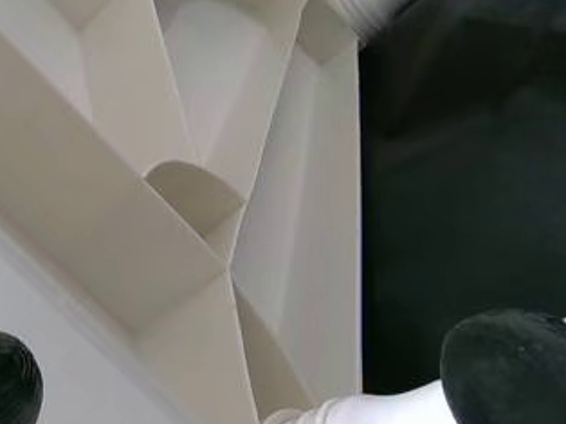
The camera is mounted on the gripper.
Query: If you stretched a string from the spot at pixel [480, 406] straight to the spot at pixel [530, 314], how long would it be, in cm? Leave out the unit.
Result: 1.4
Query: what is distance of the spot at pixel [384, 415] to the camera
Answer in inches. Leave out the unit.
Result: 5.3
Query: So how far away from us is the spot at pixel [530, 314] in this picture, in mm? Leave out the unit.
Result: 97
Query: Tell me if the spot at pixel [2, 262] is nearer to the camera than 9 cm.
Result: nope
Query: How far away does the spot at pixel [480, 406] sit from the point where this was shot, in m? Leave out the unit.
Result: 0.097
